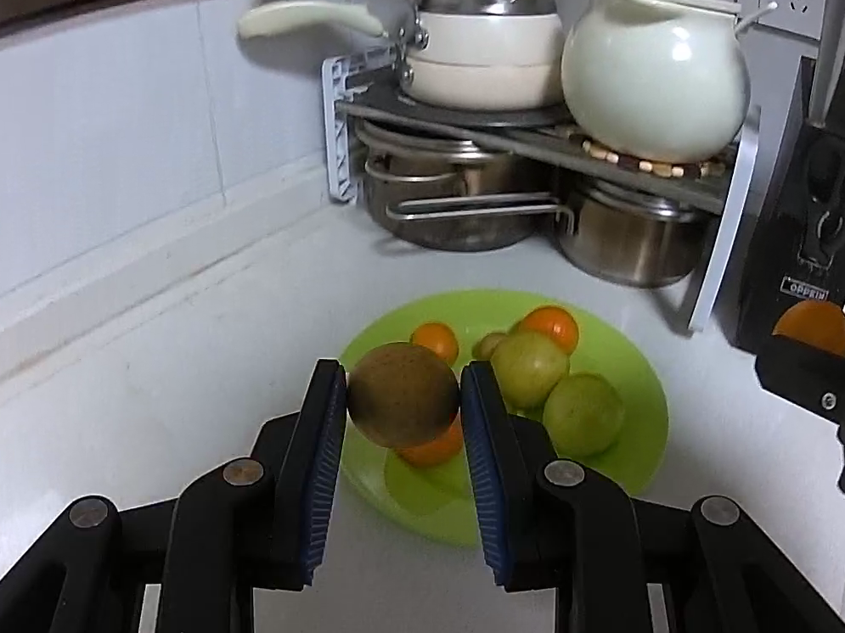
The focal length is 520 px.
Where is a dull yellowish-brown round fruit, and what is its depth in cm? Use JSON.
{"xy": [401, 388], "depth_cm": 11.8}
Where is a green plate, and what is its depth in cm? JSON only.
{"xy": [430, 499], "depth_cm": 25.9}
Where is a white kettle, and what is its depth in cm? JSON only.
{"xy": [656, 70], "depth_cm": 31.2}
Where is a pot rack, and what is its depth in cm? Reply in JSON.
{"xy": [349, 74], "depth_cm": 51.6}
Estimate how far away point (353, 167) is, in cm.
56.5
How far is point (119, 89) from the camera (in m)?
0.370
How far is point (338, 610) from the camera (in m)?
0.213
